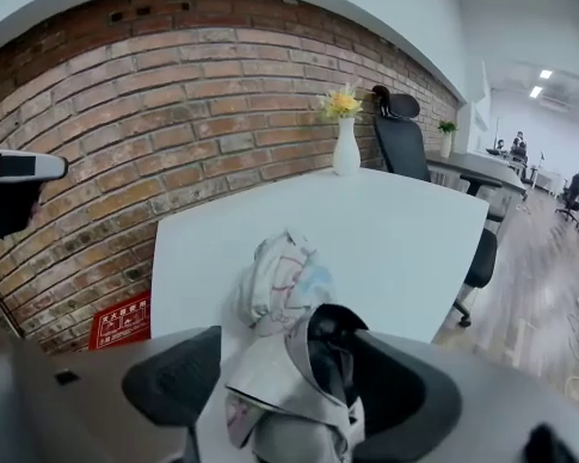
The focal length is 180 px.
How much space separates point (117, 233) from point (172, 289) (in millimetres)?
399

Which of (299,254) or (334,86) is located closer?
(299,254)

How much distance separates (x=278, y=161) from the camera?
0.63 meters

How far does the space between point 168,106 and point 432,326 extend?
0.69 meters

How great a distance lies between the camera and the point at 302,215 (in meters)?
0.38

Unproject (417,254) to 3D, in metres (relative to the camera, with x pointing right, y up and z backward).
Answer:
(0.191, -0.033, -0.236)

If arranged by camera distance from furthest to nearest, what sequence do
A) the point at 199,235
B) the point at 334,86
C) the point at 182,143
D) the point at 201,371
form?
the point at 334,86, the point at 182,143, the point at 199,235, the point at 201,371

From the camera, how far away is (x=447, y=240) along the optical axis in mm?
256

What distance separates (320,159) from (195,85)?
1.731 ft

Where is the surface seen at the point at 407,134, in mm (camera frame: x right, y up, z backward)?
(622, 517, -798)

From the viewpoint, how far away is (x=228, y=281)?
0.23 meters

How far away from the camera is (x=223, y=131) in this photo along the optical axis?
491 millimetres

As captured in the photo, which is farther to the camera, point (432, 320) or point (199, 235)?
point (199, 235)

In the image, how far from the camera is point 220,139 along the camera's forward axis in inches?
19.43

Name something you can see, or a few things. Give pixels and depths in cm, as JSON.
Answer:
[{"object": "office chair", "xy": [405, 129], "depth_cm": 78.8}, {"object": "umbrella", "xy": [279, 282], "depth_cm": 14.1}]

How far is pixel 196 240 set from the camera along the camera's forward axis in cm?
33.8

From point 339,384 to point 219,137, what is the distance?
0.60 m

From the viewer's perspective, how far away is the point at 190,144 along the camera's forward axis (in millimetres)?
453
